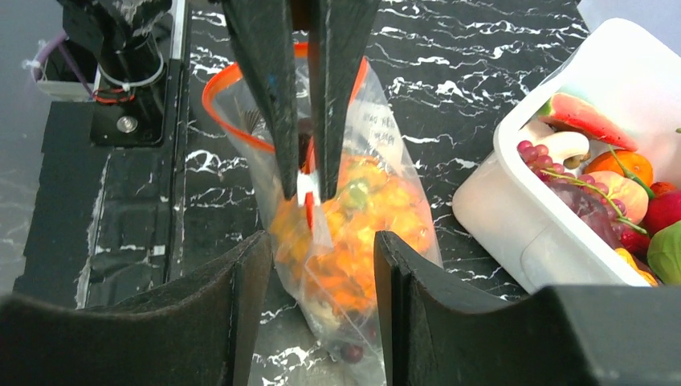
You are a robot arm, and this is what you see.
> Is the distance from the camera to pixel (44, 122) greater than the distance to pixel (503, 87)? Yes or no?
no
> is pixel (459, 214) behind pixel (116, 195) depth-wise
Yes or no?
yes
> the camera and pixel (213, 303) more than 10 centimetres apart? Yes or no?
no
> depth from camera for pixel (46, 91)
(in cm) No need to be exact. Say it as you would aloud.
thirty-eight centimetres
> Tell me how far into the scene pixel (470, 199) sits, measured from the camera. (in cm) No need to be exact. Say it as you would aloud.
thirty-eight centimetres
